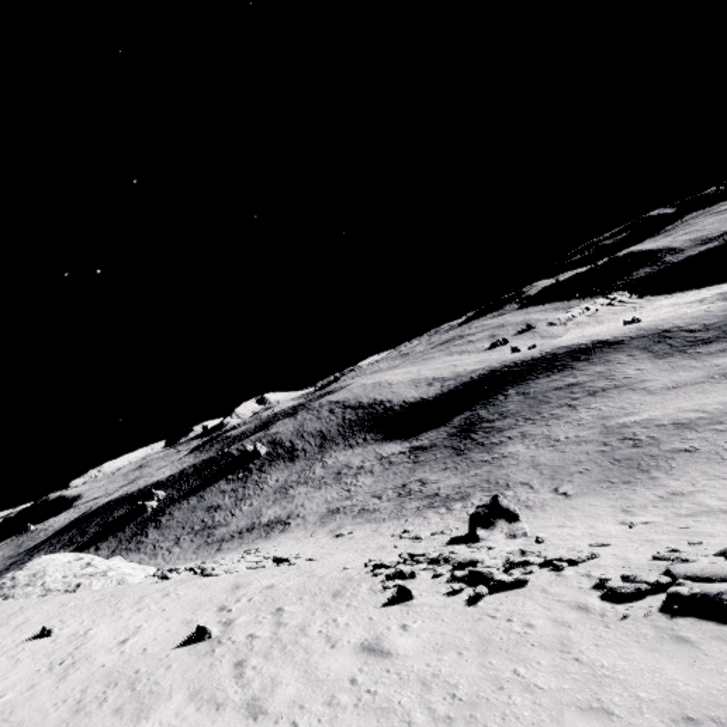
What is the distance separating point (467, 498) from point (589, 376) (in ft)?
108

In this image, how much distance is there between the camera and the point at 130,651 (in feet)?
50.0

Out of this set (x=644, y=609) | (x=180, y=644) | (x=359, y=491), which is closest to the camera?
(x=644, y=609)

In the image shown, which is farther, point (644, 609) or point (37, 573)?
point (37, 573)

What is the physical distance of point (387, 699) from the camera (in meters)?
9.77

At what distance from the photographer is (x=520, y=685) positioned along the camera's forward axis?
9.20 meters

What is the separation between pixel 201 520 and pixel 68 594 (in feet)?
179

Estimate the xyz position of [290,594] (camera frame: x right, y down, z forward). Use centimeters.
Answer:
(-287, 934, 1838)

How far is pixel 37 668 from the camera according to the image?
597 inches

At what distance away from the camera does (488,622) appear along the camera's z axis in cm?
1229

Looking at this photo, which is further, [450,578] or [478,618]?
[450,578]

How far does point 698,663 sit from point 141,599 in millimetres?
22026

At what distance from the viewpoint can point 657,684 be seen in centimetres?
830

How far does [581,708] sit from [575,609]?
4119 millimetres

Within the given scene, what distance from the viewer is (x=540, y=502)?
98.1 feet

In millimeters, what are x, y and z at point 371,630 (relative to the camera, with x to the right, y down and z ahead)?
(300, 7887, 13312)

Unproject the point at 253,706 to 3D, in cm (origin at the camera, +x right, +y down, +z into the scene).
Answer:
(-247, 791, 1057)

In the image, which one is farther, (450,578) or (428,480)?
(428,480)

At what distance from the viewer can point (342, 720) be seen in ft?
30.9

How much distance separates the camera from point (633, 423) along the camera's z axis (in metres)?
37.0

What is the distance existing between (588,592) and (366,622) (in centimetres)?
668

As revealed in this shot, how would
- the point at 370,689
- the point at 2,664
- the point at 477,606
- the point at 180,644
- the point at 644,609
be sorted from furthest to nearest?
1. the point at 2,664
2. the point at 180,644
3. the point at 477,606
4. the point at 644,609
5. the point at 370,689

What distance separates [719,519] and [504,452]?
1071 inches
